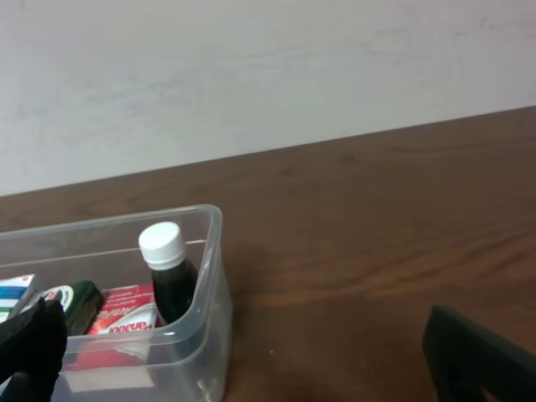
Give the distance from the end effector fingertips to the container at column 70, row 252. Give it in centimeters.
27.9 centimetres
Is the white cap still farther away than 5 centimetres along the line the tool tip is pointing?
Yes
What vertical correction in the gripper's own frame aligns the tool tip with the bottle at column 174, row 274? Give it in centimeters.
7.6 centimetres down
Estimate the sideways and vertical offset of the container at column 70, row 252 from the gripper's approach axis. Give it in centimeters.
15.8 centimetres to the left, 10.8 centimetres down
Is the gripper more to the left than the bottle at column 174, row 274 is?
No
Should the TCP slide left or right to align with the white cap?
Left
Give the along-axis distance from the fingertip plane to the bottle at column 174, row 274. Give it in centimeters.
12.9 centimetres
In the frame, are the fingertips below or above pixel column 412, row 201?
Below
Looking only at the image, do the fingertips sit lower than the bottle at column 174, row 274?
Yes
